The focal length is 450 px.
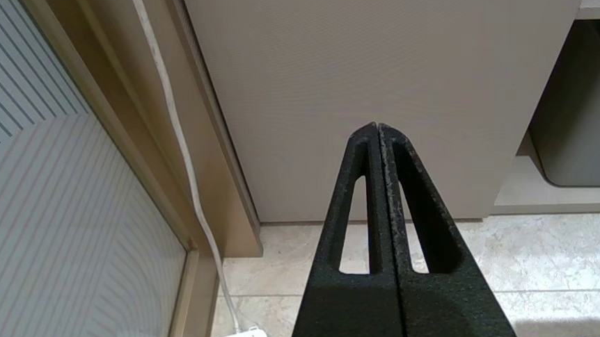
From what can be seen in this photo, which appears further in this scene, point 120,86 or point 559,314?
point 559,314

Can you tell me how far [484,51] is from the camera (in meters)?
0.496

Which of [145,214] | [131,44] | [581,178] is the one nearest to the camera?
[131,44]

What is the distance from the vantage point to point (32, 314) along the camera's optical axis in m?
0.388

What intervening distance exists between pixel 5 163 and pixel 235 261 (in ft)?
1.713

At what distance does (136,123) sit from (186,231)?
220 mm

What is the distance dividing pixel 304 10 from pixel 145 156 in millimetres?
251

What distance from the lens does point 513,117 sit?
578 mm

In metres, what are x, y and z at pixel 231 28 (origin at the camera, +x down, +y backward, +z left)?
(-0.151, -0.491, 0.073)

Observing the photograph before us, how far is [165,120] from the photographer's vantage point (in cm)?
55.5

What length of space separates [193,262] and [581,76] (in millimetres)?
648

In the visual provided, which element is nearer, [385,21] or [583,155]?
[385,21]

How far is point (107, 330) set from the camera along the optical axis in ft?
1.634

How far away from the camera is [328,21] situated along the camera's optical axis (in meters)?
0.477

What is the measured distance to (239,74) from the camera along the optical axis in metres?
0.547

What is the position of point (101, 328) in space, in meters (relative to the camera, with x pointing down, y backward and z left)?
(0.164, -0.489, 0.203)

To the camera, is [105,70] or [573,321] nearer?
[105,70]

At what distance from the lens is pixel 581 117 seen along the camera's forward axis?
0.655m

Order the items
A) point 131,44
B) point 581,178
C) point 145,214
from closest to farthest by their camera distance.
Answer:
point 131,44
point 145,214
point 581,178

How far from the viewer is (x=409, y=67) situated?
523 millimetres

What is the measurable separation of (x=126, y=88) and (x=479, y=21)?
38.1 cm

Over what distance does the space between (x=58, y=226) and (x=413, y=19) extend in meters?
0.394

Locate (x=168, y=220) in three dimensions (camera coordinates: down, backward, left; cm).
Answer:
(7.2, -65.5, 18.3)
